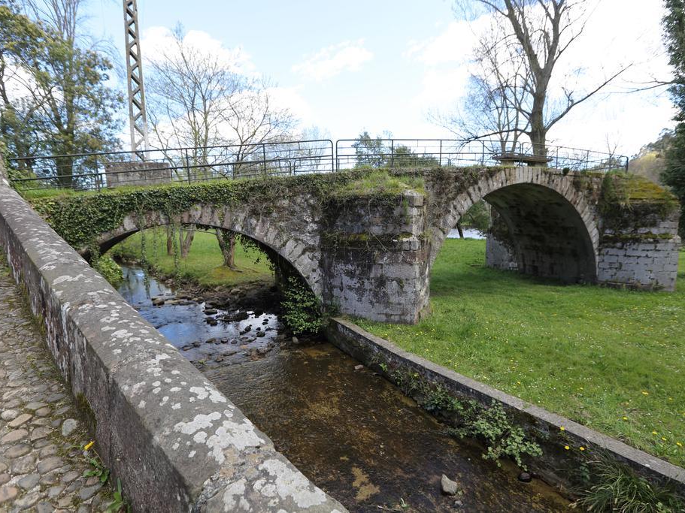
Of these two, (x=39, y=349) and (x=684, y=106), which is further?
(x=684, y=106)

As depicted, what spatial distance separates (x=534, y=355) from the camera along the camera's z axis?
6988 millimetres

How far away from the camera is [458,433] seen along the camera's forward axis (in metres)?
5.74

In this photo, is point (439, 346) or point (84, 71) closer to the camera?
point (439, 346)

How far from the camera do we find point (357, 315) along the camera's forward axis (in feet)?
30.0

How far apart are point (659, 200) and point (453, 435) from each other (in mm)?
12538

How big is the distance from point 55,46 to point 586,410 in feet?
59.3

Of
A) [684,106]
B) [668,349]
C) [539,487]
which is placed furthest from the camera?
[684,106]

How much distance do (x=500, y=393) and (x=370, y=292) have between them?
391cm

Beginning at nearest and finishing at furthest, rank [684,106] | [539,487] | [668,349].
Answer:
[539,487] < [668,349] < [684,106]

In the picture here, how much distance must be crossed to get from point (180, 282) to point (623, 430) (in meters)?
15.4

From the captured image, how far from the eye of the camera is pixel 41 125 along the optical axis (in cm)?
1367

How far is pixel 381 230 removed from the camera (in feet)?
28.3

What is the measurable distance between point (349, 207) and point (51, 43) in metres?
12.5

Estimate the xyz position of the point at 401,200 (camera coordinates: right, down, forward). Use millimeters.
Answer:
(1339, -1265, 8373)

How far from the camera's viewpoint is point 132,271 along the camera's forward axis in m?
18.6

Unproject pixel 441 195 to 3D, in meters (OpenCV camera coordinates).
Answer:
(2.81, -1.72, 10.39)

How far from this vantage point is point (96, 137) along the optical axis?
14893mm

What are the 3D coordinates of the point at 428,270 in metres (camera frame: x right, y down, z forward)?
(2.32, 0.36, 9.86)

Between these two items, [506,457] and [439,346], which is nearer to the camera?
[506,457]

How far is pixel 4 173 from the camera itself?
7211 millimetres

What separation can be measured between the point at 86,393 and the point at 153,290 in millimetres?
14314

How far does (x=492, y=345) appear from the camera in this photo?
7.48 metres
